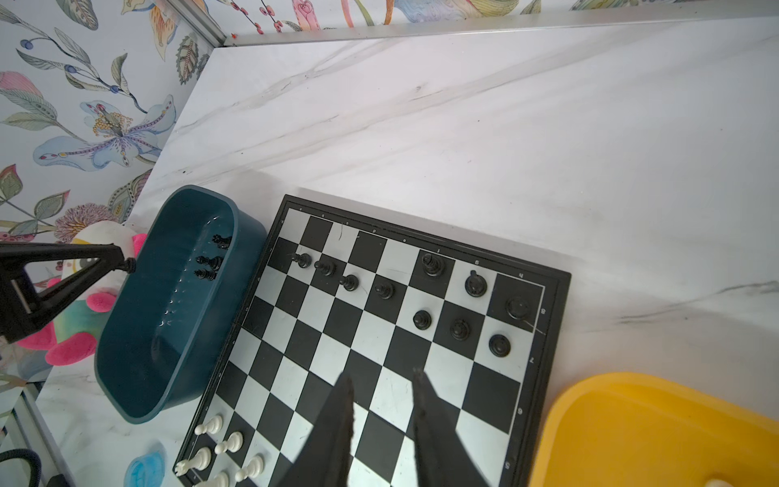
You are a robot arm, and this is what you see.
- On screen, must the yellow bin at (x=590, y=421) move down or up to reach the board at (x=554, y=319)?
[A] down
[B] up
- [B] up
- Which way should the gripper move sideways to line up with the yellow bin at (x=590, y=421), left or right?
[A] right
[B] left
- [A] right
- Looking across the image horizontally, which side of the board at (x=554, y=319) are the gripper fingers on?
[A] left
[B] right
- [A] left
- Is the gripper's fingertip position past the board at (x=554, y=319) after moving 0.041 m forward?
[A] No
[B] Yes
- [A] No
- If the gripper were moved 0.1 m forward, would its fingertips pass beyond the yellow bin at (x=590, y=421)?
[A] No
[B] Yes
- [B] Yes
